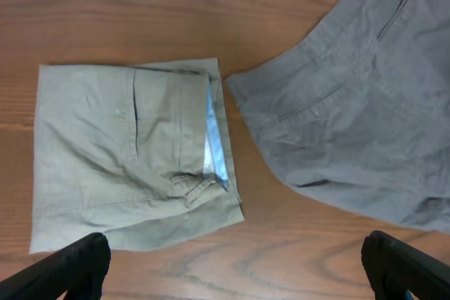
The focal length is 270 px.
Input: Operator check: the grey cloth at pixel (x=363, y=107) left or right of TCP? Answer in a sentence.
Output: To grasp the grey cloth at pixel (x=363, y=107), the jaws have to slide right.
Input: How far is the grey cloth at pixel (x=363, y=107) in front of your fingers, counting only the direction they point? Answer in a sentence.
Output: The forward offset of the grey cloth at pixel (x=363, y=107) from the gripper's fingertips along the approach axis is 365 millimetres.
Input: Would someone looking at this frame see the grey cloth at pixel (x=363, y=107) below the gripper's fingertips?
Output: No.
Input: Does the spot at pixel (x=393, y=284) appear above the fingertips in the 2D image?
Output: No.
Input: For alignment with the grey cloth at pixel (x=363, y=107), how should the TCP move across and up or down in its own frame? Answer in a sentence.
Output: Aligning the claw with the grey cloth at pixel (x=363, y=107) in the end effector's frame takes 211 millimetres right and 61 millimetres down.
